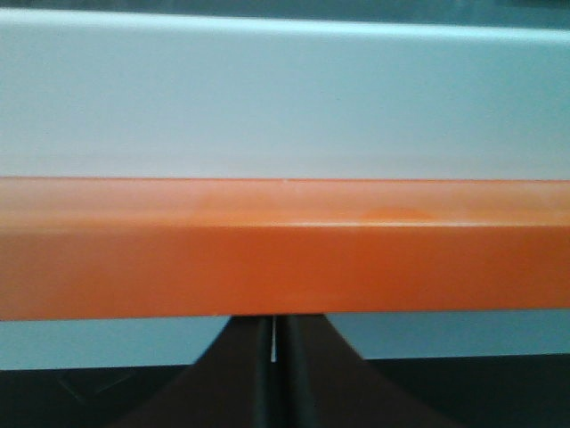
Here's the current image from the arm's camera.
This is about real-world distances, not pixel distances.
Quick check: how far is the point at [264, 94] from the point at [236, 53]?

Roughly 1.1cm.

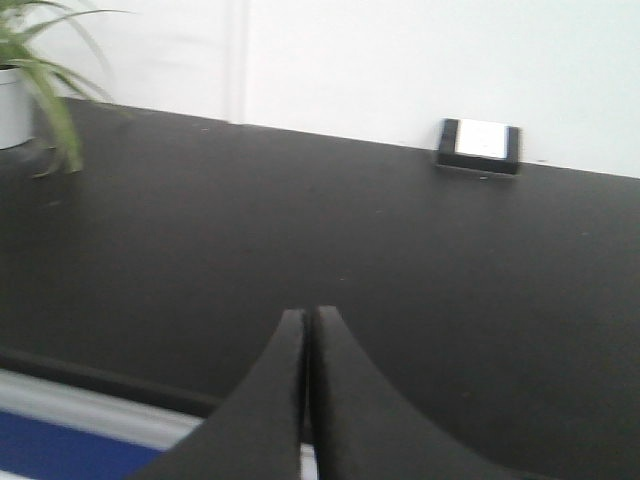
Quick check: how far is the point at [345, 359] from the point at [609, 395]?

Roughly 43.8cm.

